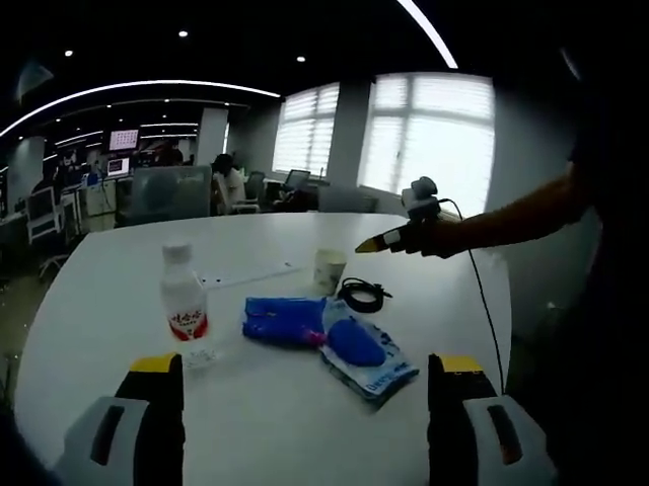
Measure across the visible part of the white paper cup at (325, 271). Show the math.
Physical span ≈ 6.0 cm
Endpoints: (314, 271), (341, 273)
Span in pixels = √((341 − 314)² + (273 − 271)²) = 27 px
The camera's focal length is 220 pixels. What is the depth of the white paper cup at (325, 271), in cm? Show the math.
Distance = focal length × physical span / span in pixels = 220 × 6.0 / 27 = 48.9 cm
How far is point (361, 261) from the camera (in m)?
0.62
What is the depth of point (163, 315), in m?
0.31
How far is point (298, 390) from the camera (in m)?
0.24
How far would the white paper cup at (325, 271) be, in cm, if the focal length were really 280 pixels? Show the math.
Distance = focal length × physical span / span in pixels = 280 × 6.0 / 27 = 62.2 cm
